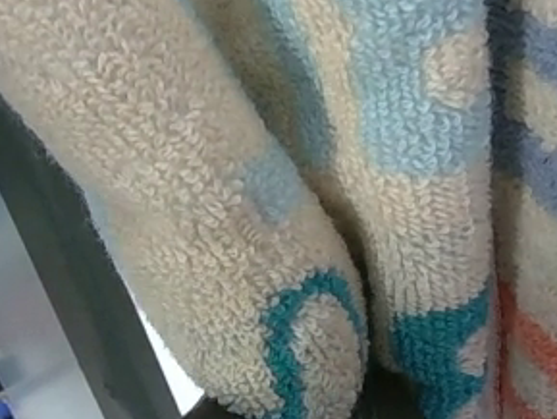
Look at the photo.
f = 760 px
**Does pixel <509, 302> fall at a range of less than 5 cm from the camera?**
nope

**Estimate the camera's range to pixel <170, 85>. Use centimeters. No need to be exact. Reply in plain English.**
The z-distance from the camera to pixel <170, 85> is 9 cm.

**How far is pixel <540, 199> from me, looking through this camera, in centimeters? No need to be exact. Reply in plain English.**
The distance between the lens and pixel <540, 199> is 10 cm.

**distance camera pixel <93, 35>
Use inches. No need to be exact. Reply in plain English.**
In this image, the depth of pixel <93, 35> is roughly 3 in.

